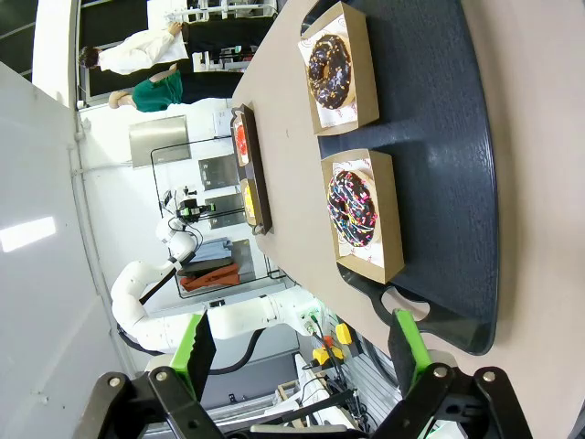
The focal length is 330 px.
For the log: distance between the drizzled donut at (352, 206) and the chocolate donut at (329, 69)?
Around 0.16 meters
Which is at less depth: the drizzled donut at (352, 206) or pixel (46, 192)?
The drizzled donut at (352, 206)
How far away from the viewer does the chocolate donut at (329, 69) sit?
Around 0.35 meters
